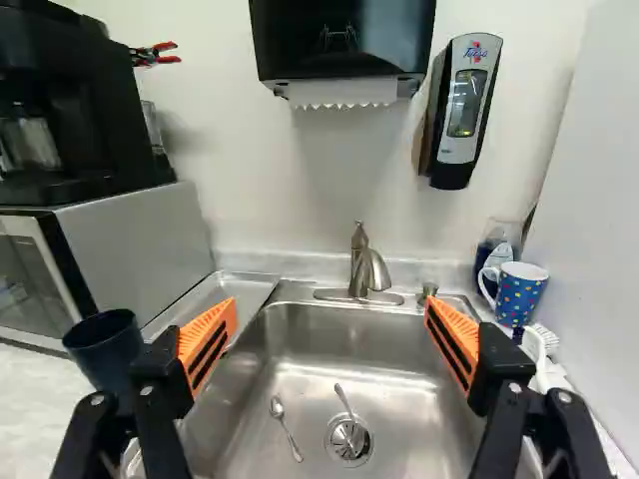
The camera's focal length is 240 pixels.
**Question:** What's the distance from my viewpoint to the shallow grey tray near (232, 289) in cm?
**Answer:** 73.2

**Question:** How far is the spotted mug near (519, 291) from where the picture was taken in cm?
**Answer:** 51.4

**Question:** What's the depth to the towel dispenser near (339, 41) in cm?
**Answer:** 35.7

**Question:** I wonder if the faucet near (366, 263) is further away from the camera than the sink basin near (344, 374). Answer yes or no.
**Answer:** no

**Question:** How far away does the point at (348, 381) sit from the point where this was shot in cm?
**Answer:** 66.7

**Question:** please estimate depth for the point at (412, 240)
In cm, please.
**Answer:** 70.9

